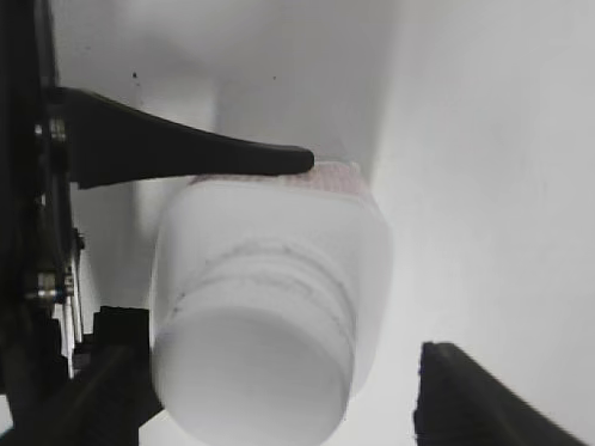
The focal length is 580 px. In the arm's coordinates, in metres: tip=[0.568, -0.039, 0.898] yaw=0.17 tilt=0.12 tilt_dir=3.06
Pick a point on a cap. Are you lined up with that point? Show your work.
Cap: pixel (252, 383)
Where the gripper would land: (279, 388)
Offset right in the picture ≈ -0.004 m
Offset up in the picture ≈ 0.005 m
Picture right, in the arm's axes = (cos(yaw), sin(yaw)) = (cos(0.17), sin(0.17)) = (0.986, 0.169)
Picture up, in the arm's axes = (-sin(yaw), cos(yaw)) = (-0.169, 0.986)
Move = offset right * picture right + offset up * picture up = -0.004 * (0.986, 0.169) + 0.005 * (-0.169, 0.986) = (-0.005, 0.004) m
Target = tip + move = (0.568, -0.039) + (-0.005, 0.004) = (0.563, -0.035) m
Length of the move = sqrt((-0.005)^2 + 0.004^2) = 0.006 m
Lined up (within 0.02 m)? 0.006 < 0.02, so yes
